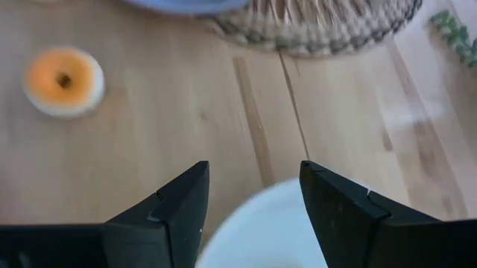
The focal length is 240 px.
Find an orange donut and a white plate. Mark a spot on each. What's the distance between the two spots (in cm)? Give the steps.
Orange donut: at (63, 79), depth ≈ 16.5 cm
White plate: at (264, 238), depth ≈ 18.2 cm
Difference in the image plane ≈ 18.3 cm
Depth difference = 18.2 - 16.5 = 1.7 cm
Distance = sqrt(difference in the image plane^2 + depth difference^2) = sqrt(18.3^2 + 1.7^2) = 18.4 cm
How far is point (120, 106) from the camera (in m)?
0.183
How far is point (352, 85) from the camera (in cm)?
22.9
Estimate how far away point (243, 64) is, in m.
0.210
